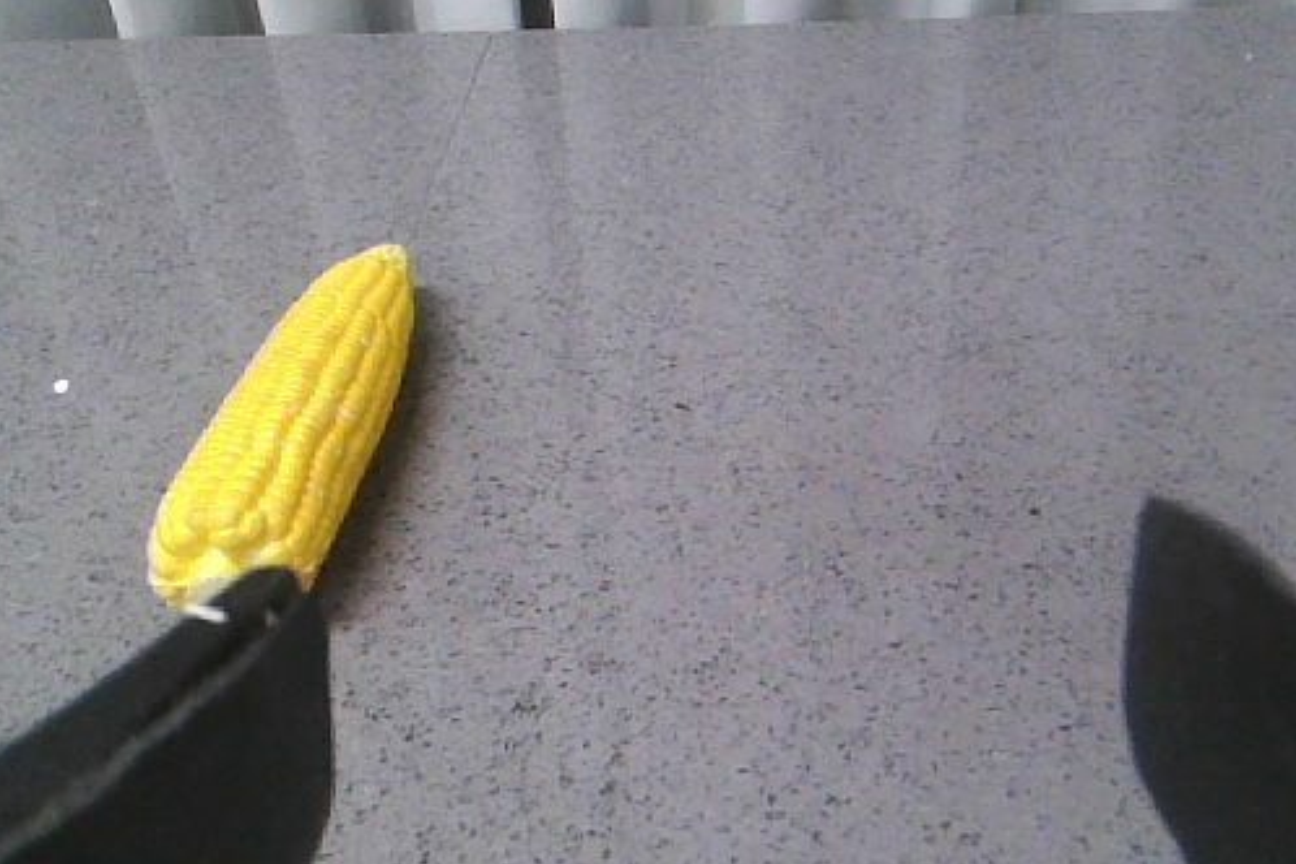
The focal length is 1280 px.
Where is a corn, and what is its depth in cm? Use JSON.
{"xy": [264, 485], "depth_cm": 35.9}
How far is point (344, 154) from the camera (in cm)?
62.8
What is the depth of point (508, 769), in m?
0.335
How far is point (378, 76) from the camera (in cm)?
70.6
